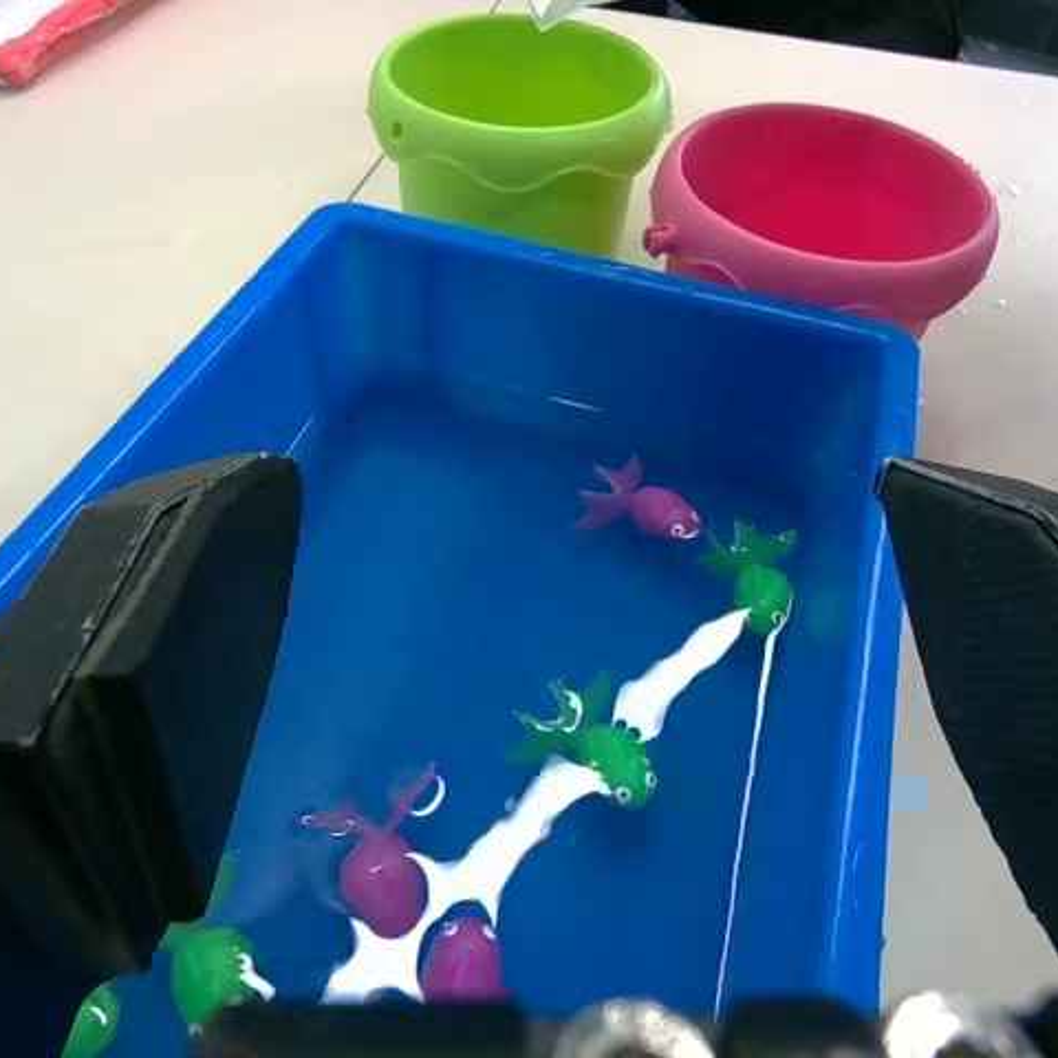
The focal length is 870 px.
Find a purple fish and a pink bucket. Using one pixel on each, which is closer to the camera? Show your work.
Purple fish: pixel (463, 957), depth ~ 19.1 cm
Pink bucket: pixel (807, 203), depth ~ 33.5 cm
Comparison: 19.1 < 33.5
Closer: purple fish
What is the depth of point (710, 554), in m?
0.275
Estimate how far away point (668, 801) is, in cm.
22.2
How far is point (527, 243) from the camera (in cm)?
27.8
